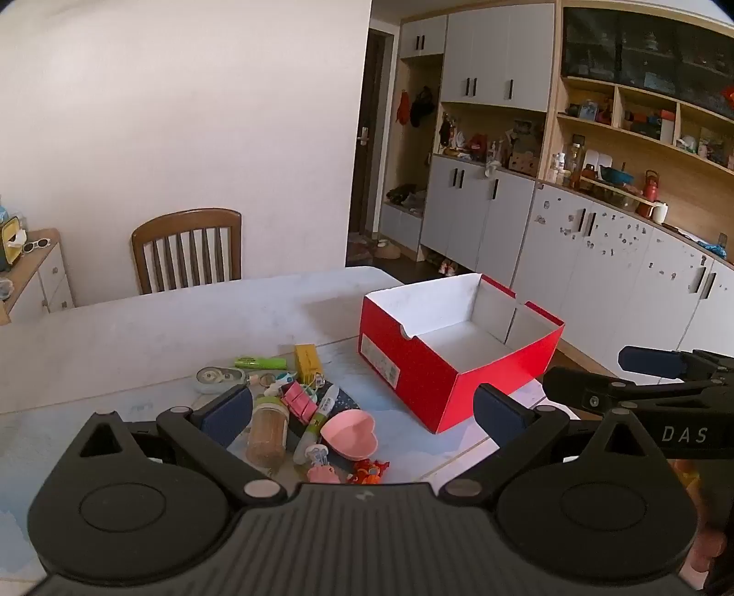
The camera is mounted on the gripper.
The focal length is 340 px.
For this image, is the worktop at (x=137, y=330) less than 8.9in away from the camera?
No.
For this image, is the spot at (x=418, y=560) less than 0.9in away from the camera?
No.
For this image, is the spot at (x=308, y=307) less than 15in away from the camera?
No.
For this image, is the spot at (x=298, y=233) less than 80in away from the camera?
Yes.
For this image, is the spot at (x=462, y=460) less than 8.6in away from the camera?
No.
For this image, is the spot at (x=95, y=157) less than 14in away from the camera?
No.
